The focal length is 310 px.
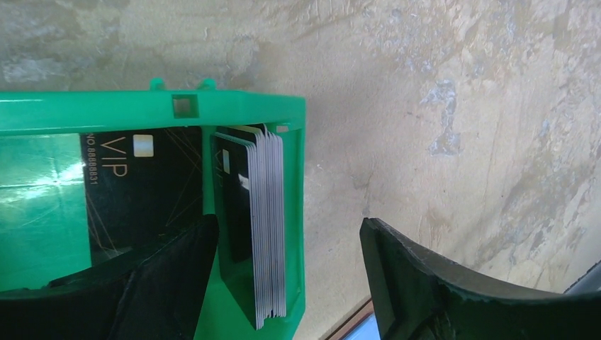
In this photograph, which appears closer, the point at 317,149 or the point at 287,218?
the point at 287,218

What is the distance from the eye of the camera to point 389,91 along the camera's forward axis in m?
0.200

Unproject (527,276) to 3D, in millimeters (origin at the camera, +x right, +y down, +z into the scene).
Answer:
(228, 106, 308)

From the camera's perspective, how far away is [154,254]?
0.092 m

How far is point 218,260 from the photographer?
0.177 metres

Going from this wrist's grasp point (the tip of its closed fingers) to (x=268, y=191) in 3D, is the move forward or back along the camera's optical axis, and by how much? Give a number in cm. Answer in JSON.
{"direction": "back", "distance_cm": 2.3}

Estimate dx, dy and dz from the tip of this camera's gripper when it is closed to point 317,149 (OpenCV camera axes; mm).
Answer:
(15, -39, 42)

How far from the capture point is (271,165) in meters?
0.123

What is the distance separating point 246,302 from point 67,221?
9.5 centimetres

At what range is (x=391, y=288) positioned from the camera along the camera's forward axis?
0.103 m

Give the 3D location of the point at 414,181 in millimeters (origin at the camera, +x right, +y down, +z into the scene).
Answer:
(81, 7, 225)

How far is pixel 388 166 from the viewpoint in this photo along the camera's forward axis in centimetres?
21.3

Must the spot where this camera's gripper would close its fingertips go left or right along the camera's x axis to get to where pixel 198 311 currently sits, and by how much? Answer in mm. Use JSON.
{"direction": "left", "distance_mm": 35}

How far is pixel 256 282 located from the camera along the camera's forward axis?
0.428 feet

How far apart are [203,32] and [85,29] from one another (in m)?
0.051

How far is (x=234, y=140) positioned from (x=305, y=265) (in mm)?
112

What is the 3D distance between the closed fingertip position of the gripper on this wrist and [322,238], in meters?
0.064

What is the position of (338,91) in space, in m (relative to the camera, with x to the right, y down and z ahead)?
(0.020, -0.050, 0.187)

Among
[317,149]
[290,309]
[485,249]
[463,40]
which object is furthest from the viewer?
[485,249]

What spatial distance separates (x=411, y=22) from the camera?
195 millimetres

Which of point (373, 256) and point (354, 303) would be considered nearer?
point (373, 256)

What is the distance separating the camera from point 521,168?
0.877ft

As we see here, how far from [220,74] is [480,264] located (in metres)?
0.271

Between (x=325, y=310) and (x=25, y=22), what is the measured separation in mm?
230

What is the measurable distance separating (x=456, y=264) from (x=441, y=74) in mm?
165

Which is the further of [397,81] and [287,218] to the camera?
[397,81]

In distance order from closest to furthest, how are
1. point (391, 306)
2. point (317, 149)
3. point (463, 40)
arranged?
point (391, 306) < point (317, 149) < point (463, 40)
